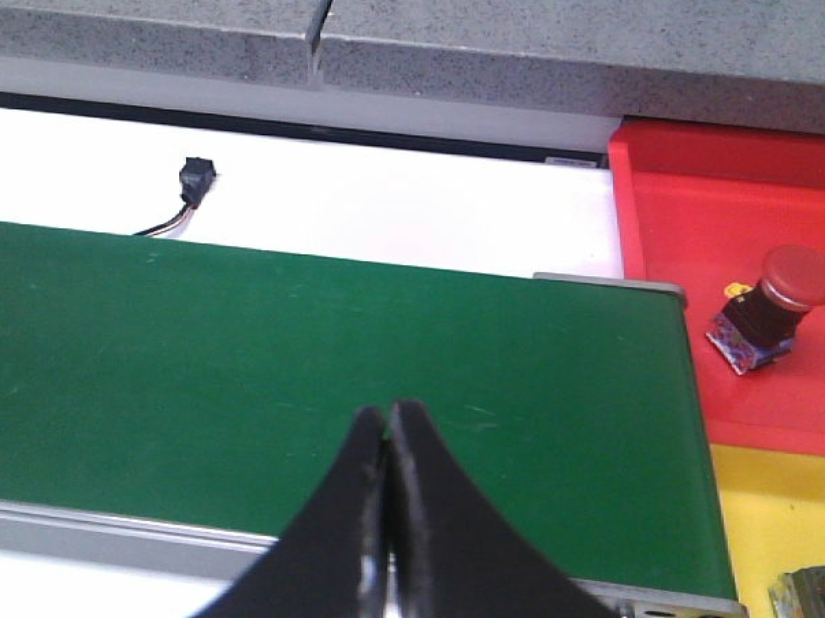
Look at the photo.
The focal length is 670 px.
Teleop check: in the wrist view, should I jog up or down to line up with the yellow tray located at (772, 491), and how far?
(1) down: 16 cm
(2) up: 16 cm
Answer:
(1)
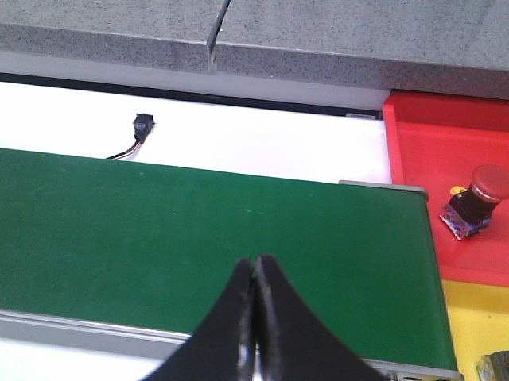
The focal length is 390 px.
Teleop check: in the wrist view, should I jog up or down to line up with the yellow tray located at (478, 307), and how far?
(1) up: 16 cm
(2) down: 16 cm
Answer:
(2)
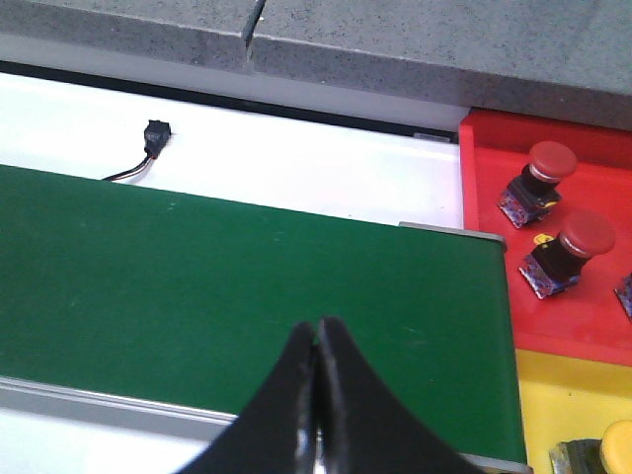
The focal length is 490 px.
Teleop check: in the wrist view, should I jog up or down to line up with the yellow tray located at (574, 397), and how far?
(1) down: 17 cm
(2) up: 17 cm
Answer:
(1)
